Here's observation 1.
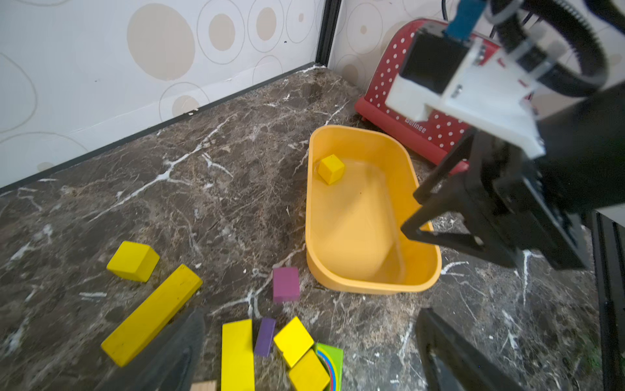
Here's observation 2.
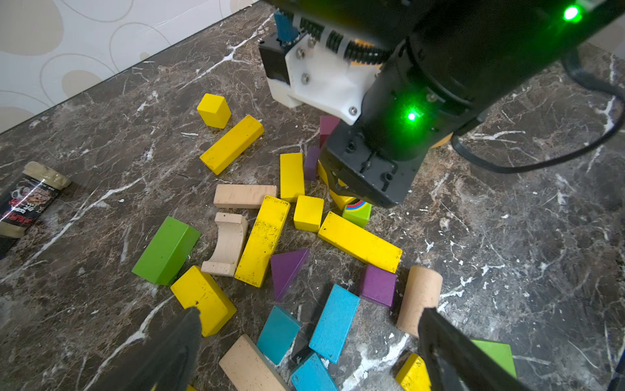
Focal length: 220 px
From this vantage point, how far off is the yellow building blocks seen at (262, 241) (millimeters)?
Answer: about 238mm
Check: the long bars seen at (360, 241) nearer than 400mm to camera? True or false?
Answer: true
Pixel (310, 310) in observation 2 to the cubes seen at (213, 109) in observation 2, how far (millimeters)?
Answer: about 269mm
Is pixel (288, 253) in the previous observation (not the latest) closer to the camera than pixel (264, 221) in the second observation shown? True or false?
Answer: false
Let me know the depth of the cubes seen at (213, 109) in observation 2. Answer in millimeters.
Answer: about 300mm
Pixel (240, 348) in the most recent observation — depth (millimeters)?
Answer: about 205mm
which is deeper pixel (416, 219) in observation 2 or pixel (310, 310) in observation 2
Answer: pixel (416, 219) in observation 2
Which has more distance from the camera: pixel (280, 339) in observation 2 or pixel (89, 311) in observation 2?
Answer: pixel (89, 311) in observation 2
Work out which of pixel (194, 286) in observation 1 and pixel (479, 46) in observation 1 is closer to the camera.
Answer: pixel (479, 46) in observation 1
